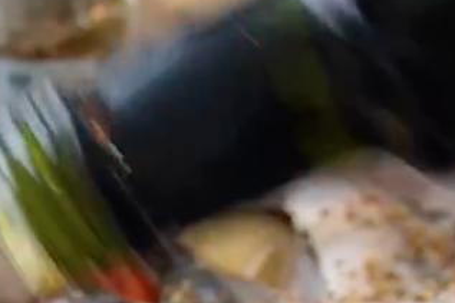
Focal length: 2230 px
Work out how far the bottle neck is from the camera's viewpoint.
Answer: 54.1 cm
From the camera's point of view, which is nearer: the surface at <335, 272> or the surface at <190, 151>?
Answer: the surface at <190, 151>
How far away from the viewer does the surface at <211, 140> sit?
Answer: 54.4 cm
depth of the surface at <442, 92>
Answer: 51.3 cm
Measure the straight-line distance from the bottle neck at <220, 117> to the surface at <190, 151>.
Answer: 1.1 cm
